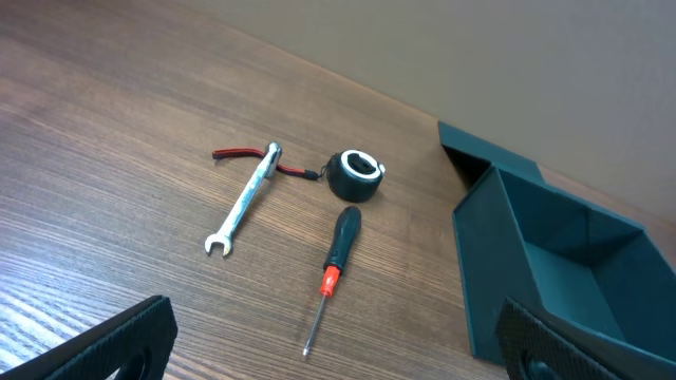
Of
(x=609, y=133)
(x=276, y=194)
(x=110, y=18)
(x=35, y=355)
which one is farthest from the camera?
(x=609, y=133)

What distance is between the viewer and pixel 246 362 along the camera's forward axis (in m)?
0.219

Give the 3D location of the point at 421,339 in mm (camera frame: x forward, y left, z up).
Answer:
(277, -68, -121)

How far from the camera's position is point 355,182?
0.348 meters

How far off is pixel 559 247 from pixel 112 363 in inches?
19.07

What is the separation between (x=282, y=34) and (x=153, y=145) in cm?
34.9

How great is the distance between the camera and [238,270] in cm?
26.3

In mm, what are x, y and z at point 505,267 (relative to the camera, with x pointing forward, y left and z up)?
(290, -142, -65)

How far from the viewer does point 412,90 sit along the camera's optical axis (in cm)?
59.8

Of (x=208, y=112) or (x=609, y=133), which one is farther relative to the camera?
(x=609, y=133)

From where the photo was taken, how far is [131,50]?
42.9 centimetres

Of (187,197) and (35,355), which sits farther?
(187,197)

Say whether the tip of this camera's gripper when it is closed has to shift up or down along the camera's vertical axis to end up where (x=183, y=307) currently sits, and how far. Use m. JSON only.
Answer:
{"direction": "down", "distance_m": 0.045}

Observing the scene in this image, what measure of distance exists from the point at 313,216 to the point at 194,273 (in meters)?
0.121

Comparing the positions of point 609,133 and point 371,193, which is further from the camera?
point 609,133

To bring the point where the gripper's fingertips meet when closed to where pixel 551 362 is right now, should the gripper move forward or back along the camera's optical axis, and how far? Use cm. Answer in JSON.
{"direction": "back", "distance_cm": 2.2}

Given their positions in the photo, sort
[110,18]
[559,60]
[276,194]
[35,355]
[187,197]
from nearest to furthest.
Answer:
[35,355]
[187,197]
[276,194]
[110,18]
[559,60]

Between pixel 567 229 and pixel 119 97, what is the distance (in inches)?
20.88

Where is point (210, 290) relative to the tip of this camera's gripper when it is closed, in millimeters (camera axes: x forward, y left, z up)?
(149, 91, -38)

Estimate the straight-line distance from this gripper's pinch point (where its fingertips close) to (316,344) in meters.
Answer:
0.168

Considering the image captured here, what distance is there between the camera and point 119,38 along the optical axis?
0.440 meters

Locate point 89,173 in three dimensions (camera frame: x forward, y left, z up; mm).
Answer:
(278, 204, 14)

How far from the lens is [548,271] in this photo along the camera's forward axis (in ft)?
1.326

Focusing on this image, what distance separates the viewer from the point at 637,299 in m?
0.365

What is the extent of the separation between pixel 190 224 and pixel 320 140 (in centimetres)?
20.3

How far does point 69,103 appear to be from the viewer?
0.326 m

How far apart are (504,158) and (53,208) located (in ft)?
1.995
